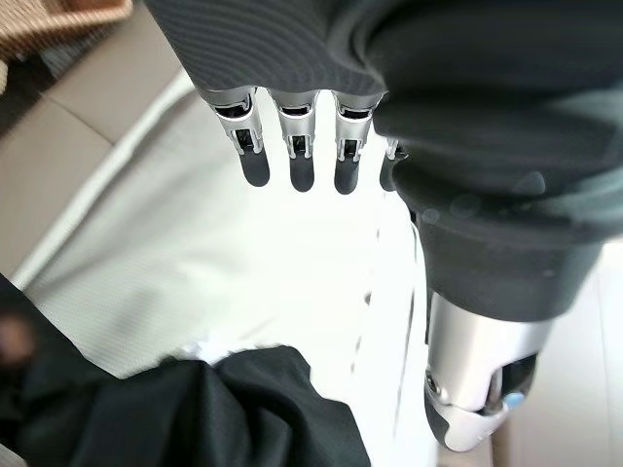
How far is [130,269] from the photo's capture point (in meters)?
0.311

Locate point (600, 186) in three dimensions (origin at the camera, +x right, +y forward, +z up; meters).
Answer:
(0.045, 0.050, 0.011)

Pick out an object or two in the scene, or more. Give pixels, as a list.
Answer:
- black garment (194, 409)

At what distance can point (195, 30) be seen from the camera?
0.071 meters

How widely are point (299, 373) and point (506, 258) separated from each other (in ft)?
1.003

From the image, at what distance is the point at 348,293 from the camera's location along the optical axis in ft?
1.772

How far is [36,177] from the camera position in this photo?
0.345m

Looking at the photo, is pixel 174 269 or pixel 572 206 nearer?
pixel 572 206

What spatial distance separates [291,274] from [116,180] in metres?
0.249

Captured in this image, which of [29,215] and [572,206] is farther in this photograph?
[29,215]

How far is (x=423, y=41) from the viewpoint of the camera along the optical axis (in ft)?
0.157

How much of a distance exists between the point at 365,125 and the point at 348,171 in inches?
1.30

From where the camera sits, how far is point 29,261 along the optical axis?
33.2 centimetres

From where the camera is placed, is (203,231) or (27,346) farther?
(203,231)

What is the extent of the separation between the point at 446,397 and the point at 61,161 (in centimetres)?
46.4

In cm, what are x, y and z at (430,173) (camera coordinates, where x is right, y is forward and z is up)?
(2.1, 6.0, 1.5)

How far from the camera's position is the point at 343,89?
0.261 ft

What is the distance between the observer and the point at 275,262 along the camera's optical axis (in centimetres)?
38.9
